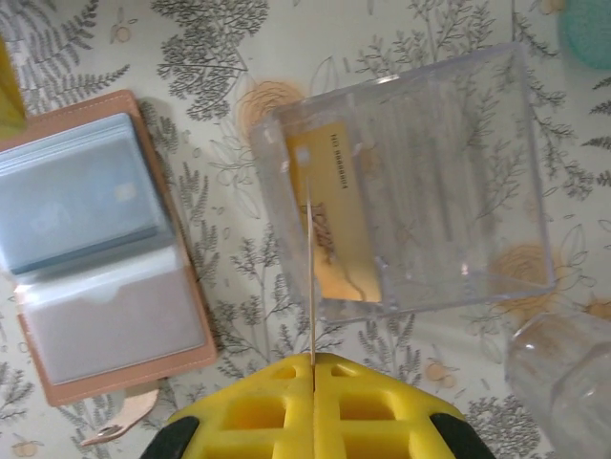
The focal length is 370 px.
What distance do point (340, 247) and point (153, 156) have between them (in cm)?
11.5

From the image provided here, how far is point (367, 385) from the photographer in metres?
0.072

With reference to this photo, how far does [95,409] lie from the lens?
0.232 metres

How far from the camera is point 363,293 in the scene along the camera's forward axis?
17.8 centimetres

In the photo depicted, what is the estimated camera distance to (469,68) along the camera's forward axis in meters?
0.202

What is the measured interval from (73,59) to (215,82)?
7.7cm

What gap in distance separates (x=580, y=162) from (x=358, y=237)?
0.144 metres

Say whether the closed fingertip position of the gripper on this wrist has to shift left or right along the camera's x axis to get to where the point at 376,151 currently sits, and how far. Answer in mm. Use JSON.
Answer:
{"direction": "right", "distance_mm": 37}

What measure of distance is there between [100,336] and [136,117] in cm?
12.5

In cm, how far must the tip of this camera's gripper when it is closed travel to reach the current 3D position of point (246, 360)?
14.7

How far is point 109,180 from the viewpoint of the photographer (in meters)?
0.196

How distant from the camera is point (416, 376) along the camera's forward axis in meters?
0.230

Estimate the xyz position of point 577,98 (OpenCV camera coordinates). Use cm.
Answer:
(15.0, -7.2, 20.5)

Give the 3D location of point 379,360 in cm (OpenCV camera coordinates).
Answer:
(4.4, 8.0, 22.8)

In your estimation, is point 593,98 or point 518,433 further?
point 518,433

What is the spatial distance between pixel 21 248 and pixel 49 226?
0.064 ft

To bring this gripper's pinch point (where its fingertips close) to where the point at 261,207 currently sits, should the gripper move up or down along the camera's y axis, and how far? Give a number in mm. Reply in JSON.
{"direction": "up", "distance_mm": 48}

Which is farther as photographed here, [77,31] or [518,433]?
[518,433]

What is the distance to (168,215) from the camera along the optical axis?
0.208 m

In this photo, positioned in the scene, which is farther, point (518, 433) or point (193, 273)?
point (518, 433)

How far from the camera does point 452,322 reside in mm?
224

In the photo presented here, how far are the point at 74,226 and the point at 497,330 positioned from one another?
25.1 centimetres

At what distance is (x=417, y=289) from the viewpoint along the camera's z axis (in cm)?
22.1

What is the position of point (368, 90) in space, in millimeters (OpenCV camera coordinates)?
(32, -75, 201)

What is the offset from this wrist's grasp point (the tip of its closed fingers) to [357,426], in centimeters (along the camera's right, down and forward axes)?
(0.7, -0.4, -3.4)
